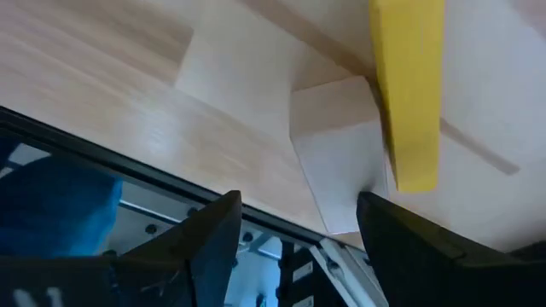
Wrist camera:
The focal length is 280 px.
For horizontal centring in the image, the yellow bar has to move to the left.
In image terms, the vertical direction the pale wood block at (336, 137) must move to reach the yellow bar is up.
